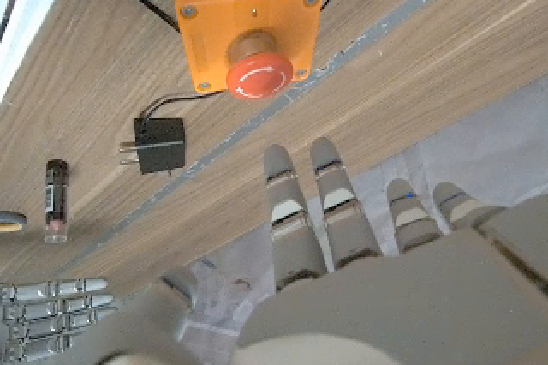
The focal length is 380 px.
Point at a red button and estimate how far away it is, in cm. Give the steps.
Location: (259, 76)
Endpoints: (228, 80), (291, 70)
Size in the image = √((291 - 228)² + (80 - 70)²) = 64 px
Actual size ≈ 3.5 cm
Distance = focal length · actual size / size in the image = 380 · 3.5 / 64 = 20.8 cm
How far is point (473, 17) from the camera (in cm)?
35.4
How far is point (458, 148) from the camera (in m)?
0.527
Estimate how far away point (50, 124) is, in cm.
33.7
